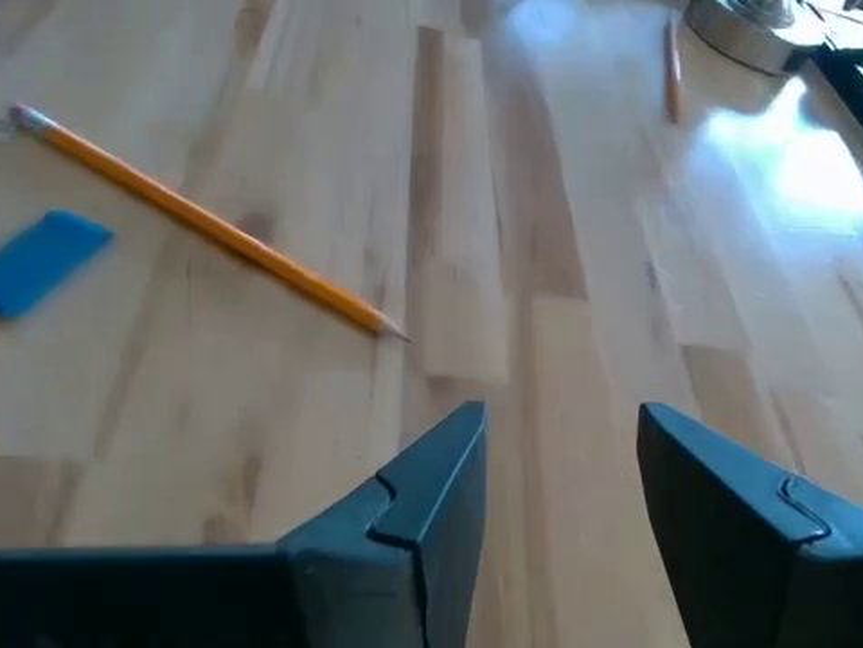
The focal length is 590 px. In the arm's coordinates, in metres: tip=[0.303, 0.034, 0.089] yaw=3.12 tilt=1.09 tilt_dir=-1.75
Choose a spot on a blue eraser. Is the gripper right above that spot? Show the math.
Blue eraser: pixel (24, 270)
Going straight down, the gripper lands at: (460, 579)
Error right in the image ≈ -0.158 m
Error up in the image ≈ 0.084 m
Image right, in the arm's axes = (cos(yaw), sin(yaw)) = (cos(3.12), sin(3.12)) = (-1.000, 0.022)
Image up, in the arm's axes = (-sin(yaw), cos(yaw)) = (-0.022, -1.000)
Move = error right × image right + error up × image up = -0.158 × (-1.000, 0.022) + 0.084 × (-0.022, -1.000) = (0.156, -0.087) m
New position = tip + move = (0.303, 0.034) + (0.156, -0.087) = (0.459, -0.053) m
Length of the move = √(0.156² + (-0.087)²) = 0.179 m
Lined up (within 0.02 m)? 0.179 ≥ 0.02, so no
